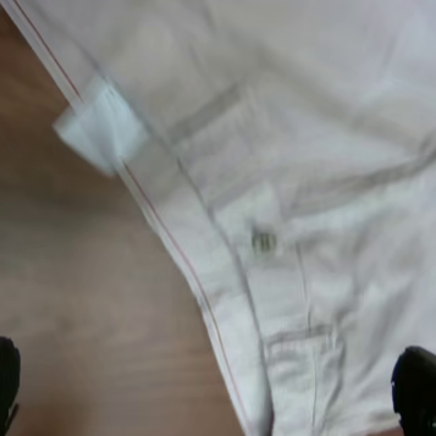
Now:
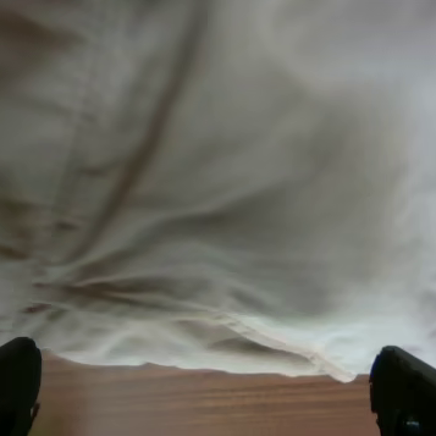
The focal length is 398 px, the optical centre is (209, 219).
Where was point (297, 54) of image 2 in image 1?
[203, 183]
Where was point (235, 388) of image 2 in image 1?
[194, 380]
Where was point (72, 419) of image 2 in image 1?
[87, 405]
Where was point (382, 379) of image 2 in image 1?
on the gripper
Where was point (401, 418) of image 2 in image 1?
on the gripper
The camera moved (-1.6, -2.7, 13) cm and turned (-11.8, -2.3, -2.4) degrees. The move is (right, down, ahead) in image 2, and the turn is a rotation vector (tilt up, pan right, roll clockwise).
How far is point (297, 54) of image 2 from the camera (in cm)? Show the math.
Same point in image 1: (203, 183)
Lens distortion: small
Corrected for the turn = (203, 183) rotated by (11.8, 2.3, 2.4) degrees = (222, 98)
Shift in x = 222 - 297 = -75 px
Pixels from centre = 222 - 209 = 13 px
Depth = (focal length * move right - pixels from centre * move ahead) / shift = (398 * (-1.6) - 13 * 13) / (-75) = (-636.8 - 169) / (-75) = -805.8 / (-75) = 10.7 cm
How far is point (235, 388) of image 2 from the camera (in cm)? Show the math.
Same point in image 1: (194, 380)
Lens distortion: small
Corrected for the turn = (194, 380) rotated by (11.8, 2.3, 2.4) degrees = (206, 290)
Shift in y = 290 - 388 = -98 px
Pixels from centre = 290 - 219 = 71 px
Depth = (focal length * move down - pixels from centre * move ahead) / shift = (398 * (-2.7) - 71 * 13) / (-98) = (-1074.6 - 923) / (-98) = -1997.6 / (-98) = 20.4 cm
